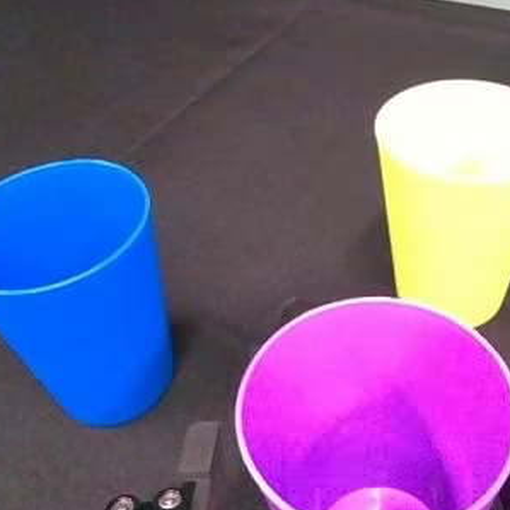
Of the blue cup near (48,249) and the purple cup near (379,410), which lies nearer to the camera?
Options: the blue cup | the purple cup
the purple cup
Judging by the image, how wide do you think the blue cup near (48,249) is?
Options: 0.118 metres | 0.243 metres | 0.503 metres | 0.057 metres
0.057 metres
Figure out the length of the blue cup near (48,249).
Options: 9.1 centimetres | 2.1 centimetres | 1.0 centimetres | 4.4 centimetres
9.1 centimetres
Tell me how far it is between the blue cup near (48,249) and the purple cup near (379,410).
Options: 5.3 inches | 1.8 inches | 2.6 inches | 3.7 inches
5.3 inches
